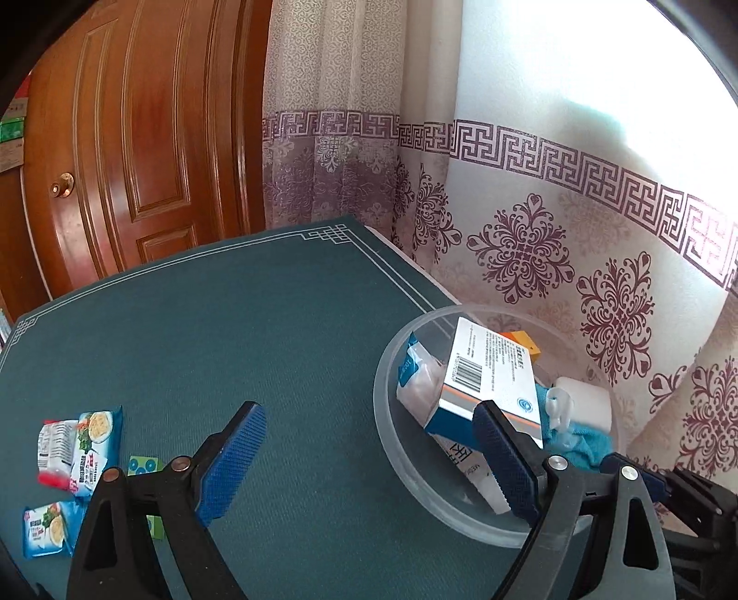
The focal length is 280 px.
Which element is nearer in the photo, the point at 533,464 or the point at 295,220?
the point at 533,464

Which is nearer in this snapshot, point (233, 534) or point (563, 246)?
point (233, 534)

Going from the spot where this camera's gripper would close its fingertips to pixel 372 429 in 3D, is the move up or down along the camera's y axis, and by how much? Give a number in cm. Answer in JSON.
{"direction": "down", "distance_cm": 4.4}

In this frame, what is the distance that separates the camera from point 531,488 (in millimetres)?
62

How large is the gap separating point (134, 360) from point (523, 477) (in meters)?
0.33

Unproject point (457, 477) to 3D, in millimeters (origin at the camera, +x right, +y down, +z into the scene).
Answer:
(59, 106, 170)

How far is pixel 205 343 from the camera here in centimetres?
25.2

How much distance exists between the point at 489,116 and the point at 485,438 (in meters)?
0.30

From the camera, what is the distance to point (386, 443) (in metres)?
0.16

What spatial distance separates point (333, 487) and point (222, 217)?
0.80 metres

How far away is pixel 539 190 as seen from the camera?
0.26m

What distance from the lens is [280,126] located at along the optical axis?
1.169 ft

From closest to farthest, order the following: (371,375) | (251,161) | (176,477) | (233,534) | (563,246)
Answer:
(176,477) < (233,534) < (371,375) < (563,246) < (251,161)

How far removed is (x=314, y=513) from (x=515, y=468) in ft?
0.44

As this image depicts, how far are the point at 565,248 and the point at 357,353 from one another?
26.5cm

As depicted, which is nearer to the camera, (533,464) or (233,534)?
(533,464)

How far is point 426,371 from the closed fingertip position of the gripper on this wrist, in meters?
0.06

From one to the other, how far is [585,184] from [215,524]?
17.52 inches

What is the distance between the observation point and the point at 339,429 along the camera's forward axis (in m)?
0.20

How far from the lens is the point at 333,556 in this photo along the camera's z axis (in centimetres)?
12.9

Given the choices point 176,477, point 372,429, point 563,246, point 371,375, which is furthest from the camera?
point 563,246

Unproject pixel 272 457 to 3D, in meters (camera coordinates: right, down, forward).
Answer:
(-0.070, 0.094, 0.178)

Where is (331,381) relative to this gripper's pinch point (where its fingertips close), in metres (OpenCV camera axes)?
(-0.034, 0.013, 0.105)

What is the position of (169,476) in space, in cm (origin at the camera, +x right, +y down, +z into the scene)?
(-6.0, 4.5, 6.0)

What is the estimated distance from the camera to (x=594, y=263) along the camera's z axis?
0.769 feet

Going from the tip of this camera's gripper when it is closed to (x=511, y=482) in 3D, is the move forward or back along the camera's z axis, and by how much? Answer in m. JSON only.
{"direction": "back", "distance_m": 0.058}

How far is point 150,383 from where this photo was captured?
0.20 metres
